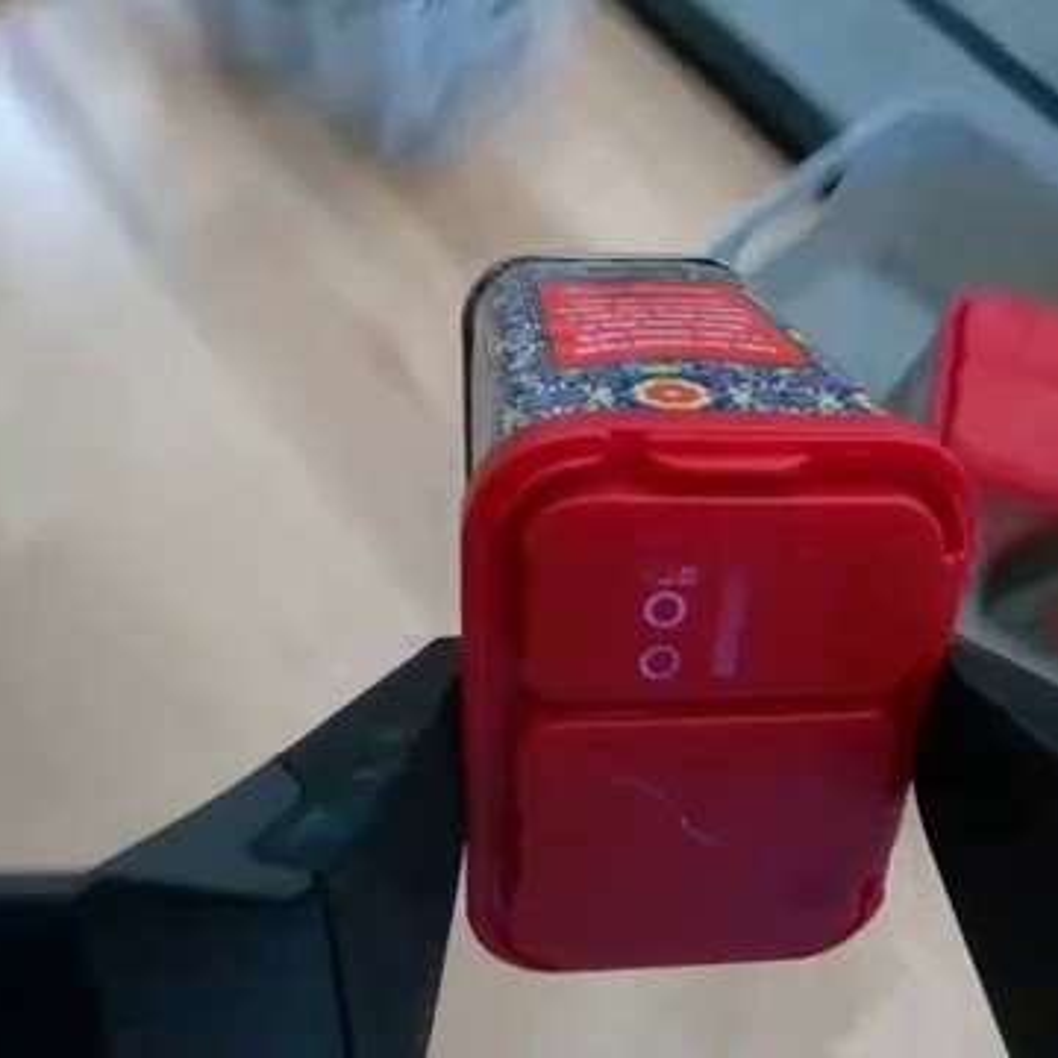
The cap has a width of 1.7 inches.
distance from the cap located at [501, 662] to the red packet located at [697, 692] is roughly 0.7 inches
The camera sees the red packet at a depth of 3.5 inches.
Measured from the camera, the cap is 3.4 inches away.
